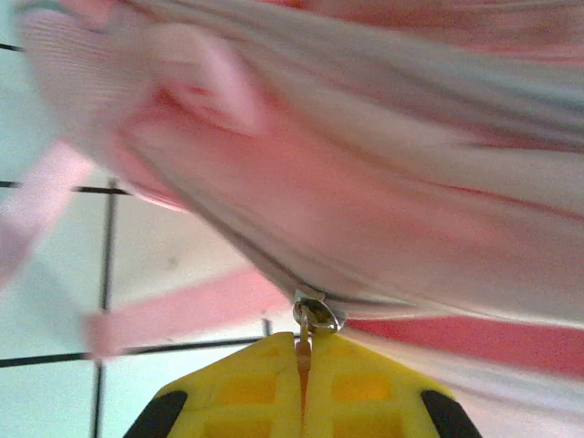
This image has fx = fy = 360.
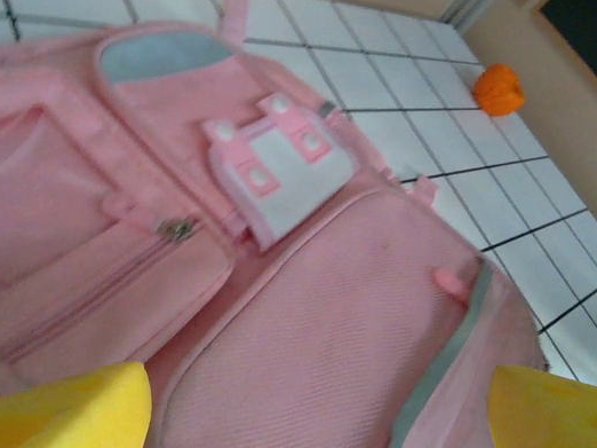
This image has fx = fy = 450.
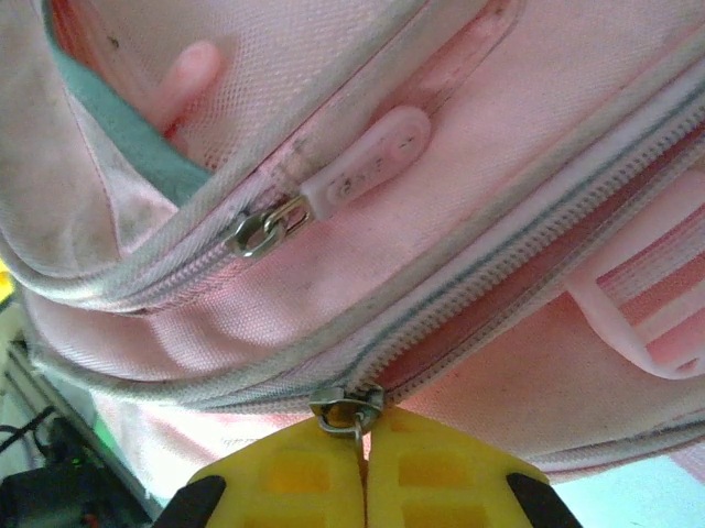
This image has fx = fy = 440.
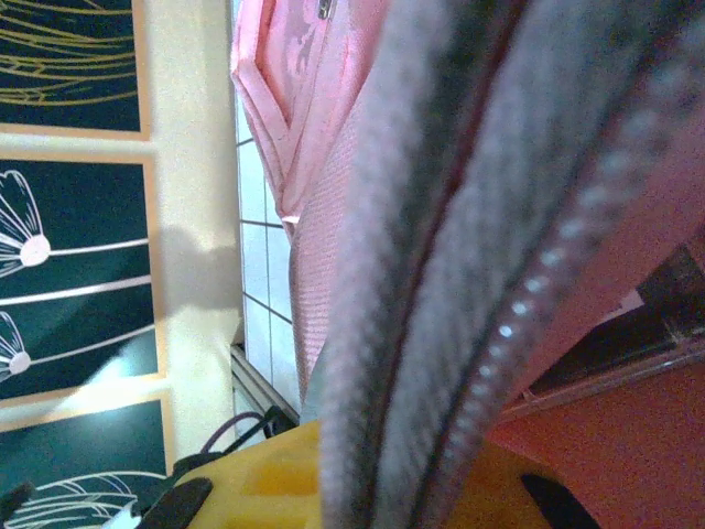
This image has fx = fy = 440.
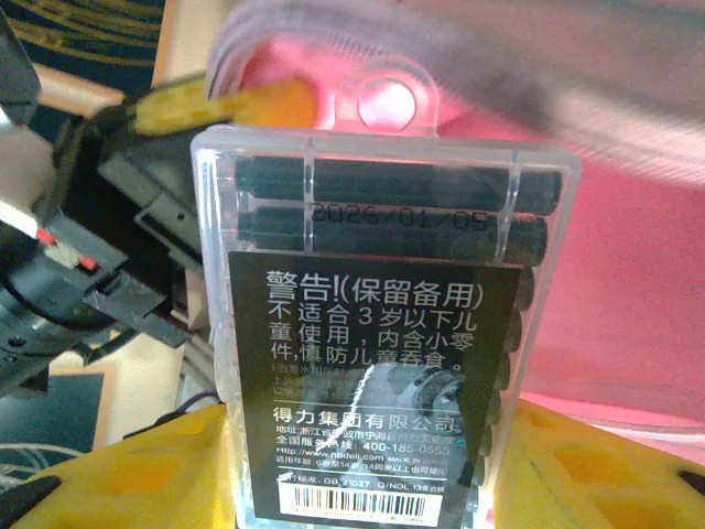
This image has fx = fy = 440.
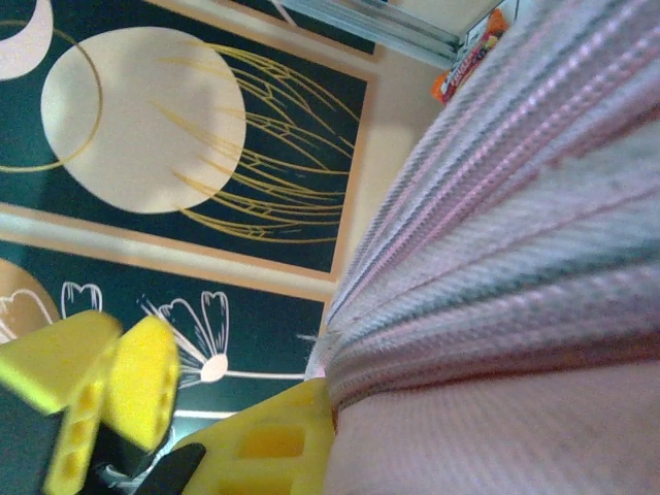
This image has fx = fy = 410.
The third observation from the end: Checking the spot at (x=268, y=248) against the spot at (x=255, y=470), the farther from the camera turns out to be the spot at (x=268, y=248).
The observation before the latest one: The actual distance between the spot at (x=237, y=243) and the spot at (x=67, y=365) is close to 25.8in.
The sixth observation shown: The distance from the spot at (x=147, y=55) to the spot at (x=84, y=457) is 21.2in.
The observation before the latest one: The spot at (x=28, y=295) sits 6.5in from the camera.
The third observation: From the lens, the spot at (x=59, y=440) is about 17.9in away.
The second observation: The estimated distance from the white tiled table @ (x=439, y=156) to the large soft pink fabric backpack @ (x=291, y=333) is 15.8in.
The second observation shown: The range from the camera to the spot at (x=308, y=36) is 21.6in.
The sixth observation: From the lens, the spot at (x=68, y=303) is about 19.4in away.
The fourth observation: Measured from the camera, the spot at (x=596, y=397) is 6.7in away.
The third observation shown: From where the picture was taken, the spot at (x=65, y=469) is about 16.1in away.
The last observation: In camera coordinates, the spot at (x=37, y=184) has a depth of 19.4in.
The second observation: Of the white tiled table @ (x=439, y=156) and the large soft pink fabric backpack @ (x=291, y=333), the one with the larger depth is the white tiled table.
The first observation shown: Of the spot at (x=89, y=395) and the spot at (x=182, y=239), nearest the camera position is the spot at (x=89, y=395).
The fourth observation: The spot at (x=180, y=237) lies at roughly 25.1in from the camera.
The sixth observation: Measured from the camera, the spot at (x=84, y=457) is 5.8in away.
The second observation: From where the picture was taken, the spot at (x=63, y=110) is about 9.2in away.
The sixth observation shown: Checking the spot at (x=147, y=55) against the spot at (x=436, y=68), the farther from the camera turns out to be the spot at (x=436, y=68).
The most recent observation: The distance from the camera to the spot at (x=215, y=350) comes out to 21.4in.
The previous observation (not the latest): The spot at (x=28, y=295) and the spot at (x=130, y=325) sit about 1.9in from each other.
